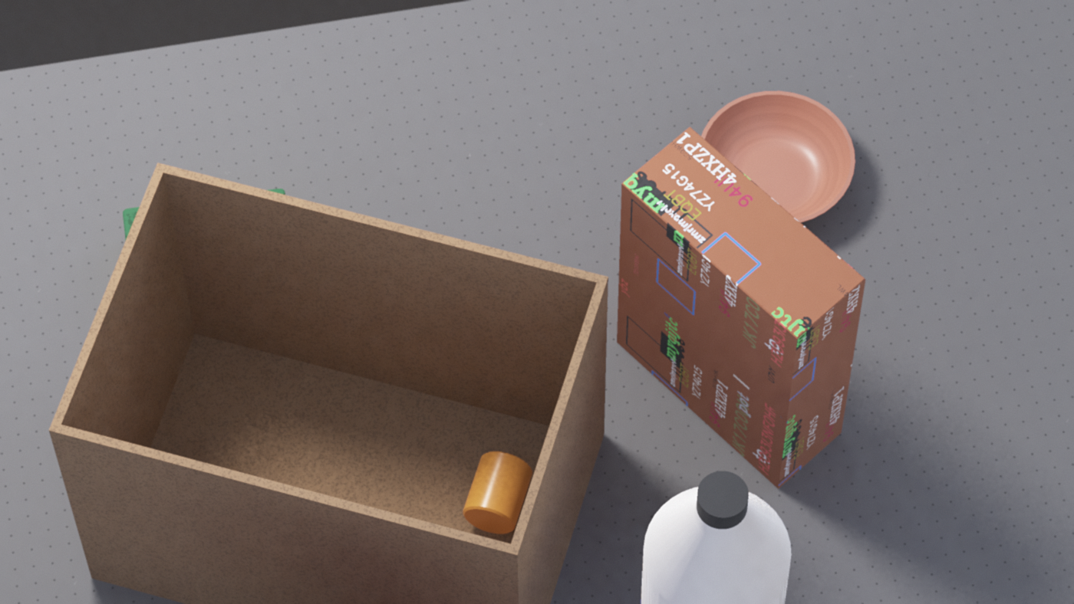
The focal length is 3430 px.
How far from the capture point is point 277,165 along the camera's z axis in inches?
96.56

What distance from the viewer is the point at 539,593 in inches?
87.25

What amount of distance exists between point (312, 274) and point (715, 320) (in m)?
0.267

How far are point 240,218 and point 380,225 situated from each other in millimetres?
103

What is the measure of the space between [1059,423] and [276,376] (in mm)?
539

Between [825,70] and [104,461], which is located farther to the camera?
[825,70]

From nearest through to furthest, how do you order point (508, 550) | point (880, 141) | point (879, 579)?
point (508, 550), point (879, 579), point (880, 141)

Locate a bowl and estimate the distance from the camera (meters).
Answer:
[786,149], 2.452 meters

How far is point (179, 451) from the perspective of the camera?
2.339 meters

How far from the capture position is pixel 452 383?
2334mm

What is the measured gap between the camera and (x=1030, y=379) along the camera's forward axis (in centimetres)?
236.6

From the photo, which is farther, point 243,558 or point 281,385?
point 281,385

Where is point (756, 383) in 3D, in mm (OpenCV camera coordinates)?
(143, 53, 2234)

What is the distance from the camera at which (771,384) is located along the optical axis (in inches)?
87.26

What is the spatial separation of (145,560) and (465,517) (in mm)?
217

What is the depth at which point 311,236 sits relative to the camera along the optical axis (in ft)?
7.251

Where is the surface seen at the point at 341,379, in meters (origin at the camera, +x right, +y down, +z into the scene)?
(-0.135, 0.054, 2.365)

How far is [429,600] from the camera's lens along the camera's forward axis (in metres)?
2.161
